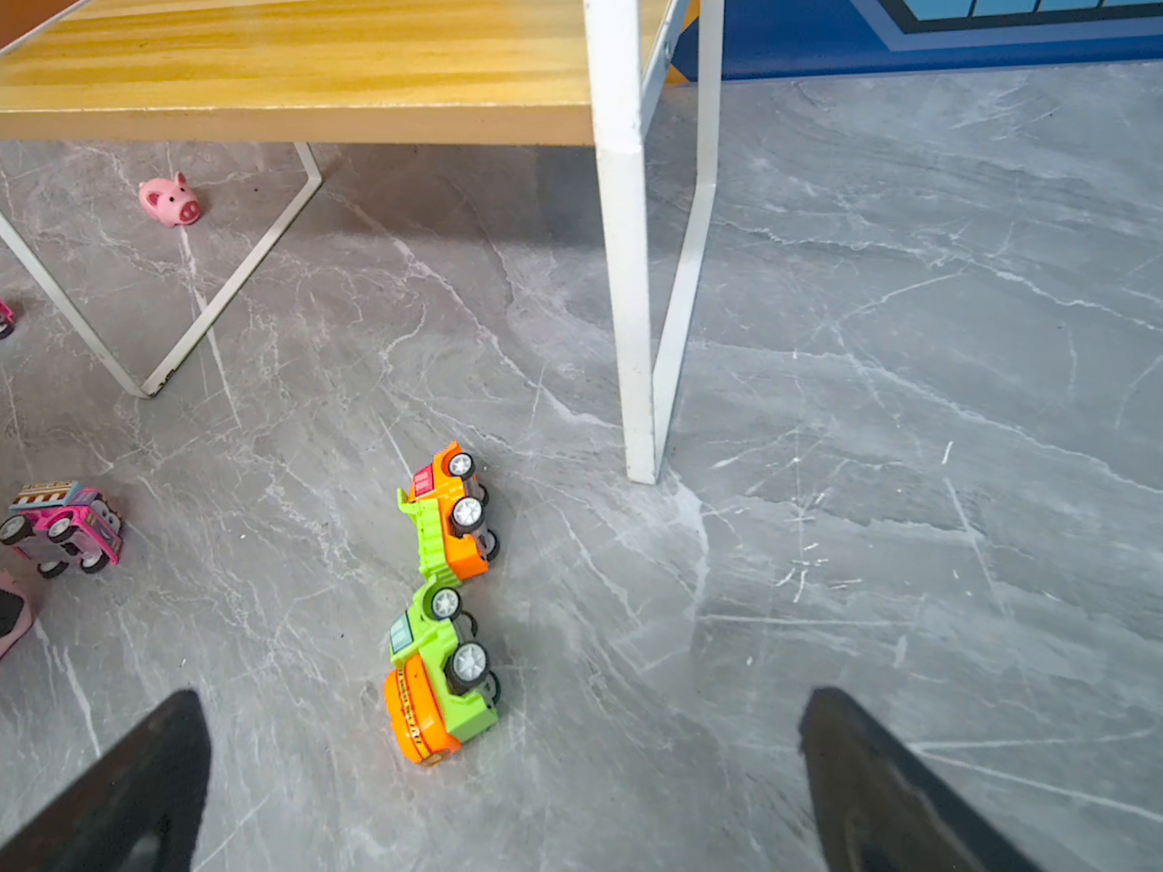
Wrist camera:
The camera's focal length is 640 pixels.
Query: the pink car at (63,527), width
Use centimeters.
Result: roughly 5 cm
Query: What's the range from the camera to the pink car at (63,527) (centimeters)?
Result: roughly 28 cm
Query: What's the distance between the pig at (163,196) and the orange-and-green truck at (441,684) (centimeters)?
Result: roughly 40 cm
